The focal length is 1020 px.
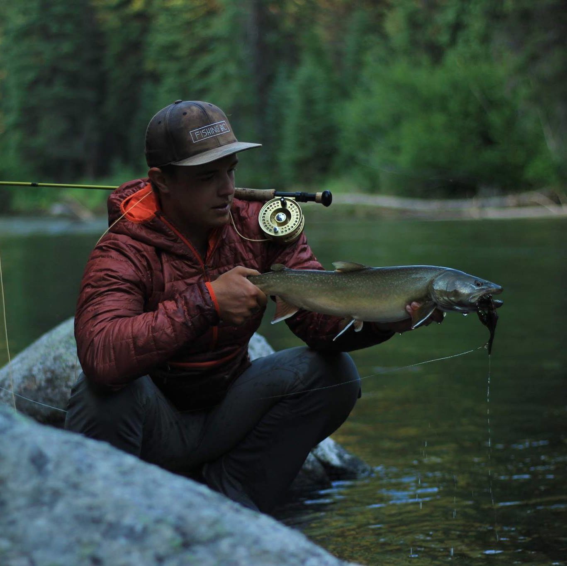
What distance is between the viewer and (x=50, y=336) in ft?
17.9

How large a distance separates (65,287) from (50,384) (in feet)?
31.3

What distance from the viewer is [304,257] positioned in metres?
3.68

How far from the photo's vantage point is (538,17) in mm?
31109

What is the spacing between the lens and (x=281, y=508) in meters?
4.44

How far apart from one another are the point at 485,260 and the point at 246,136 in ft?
122

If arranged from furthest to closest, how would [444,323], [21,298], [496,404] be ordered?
[21,298], [444,323], [496,404]

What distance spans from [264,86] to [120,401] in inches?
2032

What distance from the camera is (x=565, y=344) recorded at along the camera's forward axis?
8.21 m

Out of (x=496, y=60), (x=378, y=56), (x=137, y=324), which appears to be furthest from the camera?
(x=378, y=56)

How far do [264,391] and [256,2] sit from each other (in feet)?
167

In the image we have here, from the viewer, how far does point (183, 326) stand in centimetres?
313

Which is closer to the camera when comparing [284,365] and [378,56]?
[284,365]

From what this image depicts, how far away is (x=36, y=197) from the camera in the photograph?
46.5 meters

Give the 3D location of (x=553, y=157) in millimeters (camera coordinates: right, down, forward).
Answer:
(7872, -3646, 29547)

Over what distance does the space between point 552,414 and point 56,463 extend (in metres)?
4.40

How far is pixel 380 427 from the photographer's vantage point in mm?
5695

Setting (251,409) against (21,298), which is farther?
(21,298)

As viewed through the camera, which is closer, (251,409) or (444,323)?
(251,409)

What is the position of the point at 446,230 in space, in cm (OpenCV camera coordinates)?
(371, -118, 2302)

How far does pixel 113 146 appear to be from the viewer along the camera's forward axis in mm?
63906

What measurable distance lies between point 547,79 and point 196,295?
97.1 ft

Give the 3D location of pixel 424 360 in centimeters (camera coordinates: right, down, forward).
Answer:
(110, 60, 791)
